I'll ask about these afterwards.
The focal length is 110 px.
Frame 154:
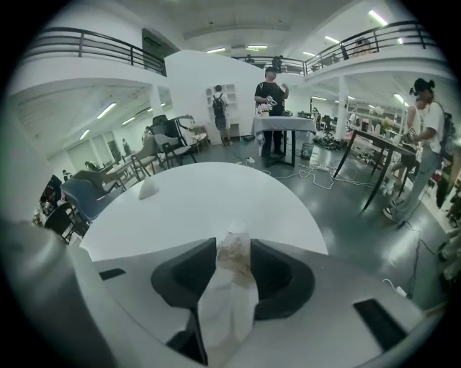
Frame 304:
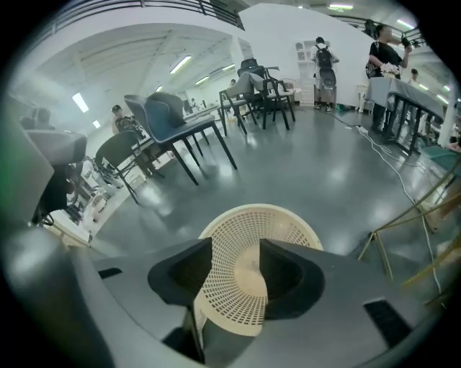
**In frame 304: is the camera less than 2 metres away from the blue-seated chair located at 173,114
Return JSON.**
{"answer": true}

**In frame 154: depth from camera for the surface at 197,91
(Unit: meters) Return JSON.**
{"answer_m": 2.98}

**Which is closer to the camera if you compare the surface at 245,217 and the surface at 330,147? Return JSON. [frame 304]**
{"answer": "surface at 245,217"}

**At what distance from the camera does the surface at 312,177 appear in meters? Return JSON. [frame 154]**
{"answer_m": 1.41}

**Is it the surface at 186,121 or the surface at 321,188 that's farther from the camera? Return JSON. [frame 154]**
{"answer": "surface at 186,121"}

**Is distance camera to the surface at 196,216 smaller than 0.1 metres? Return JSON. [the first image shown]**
{"answer": false}

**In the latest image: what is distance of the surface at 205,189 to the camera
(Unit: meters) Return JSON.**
{"answer_m": 0.81}

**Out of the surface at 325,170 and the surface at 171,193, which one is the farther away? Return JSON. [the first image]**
{"answer": "surface at 325,170"}

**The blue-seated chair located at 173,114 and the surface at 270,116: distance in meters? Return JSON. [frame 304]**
{"answer_m": 1.86}

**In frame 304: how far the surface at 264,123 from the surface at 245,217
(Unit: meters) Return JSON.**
{"answer_m": 1.50}

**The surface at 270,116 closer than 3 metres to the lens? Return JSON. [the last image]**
{"answer": true}

